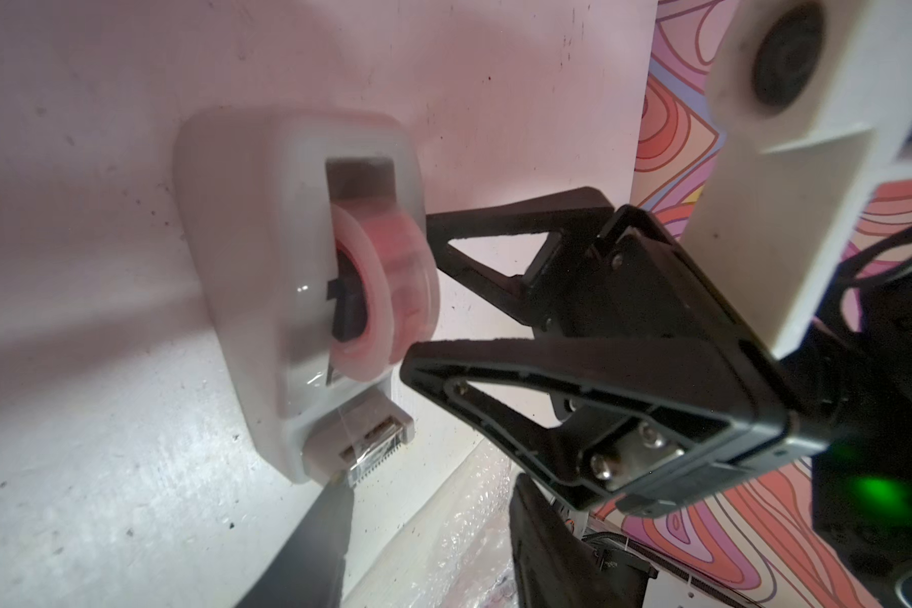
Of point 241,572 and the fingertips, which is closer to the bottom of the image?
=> point 241,572
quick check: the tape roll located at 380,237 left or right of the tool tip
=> left
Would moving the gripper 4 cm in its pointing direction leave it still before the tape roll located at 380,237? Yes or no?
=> no
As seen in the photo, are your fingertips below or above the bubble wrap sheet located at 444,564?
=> above
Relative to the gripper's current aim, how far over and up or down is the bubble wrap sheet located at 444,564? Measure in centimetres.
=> right 1.4 cm, down 21.3 cm
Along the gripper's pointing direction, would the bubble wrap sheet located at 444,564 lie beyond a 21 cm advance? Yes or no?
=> no
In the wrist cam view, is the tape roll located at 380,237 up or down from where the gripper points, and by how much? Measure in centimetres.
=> up 6.2 cm
